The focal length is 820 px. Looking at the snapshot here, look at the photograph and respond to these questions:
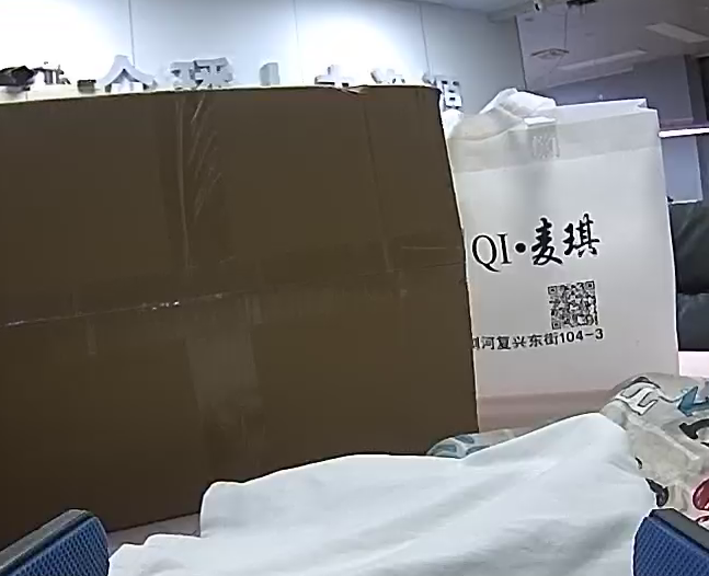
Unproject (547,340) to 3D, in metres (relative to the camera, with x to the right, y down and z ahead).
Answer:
(0.176, 0.047, 0.731)

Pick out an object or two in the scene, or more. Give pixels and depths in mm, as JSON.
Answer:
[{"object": "white bag", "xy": [569, 250], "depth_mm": 708}, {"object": "brown cardboard box", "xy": [174, 294], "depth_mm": 521}]

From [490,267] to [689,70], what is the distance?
19.251ft

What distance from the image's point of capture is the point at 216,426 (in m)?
0.533

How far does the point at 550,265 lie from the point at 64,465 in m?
0.445

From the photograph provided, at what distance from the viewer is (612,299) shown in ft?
2.346

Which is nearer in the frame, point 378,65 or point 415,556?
point 415,556

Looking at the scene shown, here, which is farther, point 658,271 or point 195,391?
point 658,271

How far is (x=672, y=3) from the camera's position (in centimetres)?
538.6

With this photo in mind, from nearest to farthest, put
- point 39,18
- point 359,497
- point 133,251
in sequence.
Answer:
point 359,497 → point 133,251 → point 39,18

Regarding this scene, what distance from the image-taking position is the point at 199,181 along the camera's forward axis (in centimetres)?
53.2

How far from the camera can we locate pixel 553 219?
2.301 feet

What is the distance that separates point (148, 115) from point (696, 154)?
5.876m

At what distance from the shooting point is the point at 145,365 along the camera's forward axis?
0.509m

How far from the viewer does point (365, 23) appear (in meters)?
5.213

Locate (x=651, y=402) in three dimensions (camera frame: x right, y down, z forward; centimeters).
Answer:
(19.4, 7.4, 50.7)

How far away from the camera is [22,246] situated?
473 mm

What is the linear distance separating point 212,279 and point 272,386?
3.29 inches
